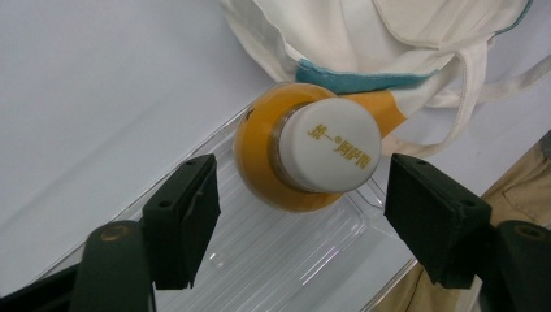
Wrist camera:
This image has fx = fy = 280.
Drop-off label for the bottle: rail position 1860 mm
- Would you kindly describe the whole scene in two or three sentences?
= An orange container with a white top bearing gold lettering is seen from above, by a clear ribbed plastic tray on a pale surface. A cream fabric item with teal trim and straps lies beside it, and tan fabric shows at the right edge. Two dark gripper fingers reach in from the lower left and right.
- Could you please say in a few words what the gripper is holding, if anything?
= Nothing at the moment
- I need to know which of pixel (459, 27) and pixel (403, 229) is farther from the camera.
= pixel (459, 27)
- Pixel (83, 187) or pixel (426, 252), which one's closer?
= pixel (426, 252)
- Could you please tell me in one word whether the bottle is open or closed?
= Closed
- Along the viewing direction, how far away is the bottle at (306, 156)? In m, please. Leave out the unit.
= 0.086
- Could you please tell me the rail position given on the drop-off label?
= The rail position on the label is 1860 mm.
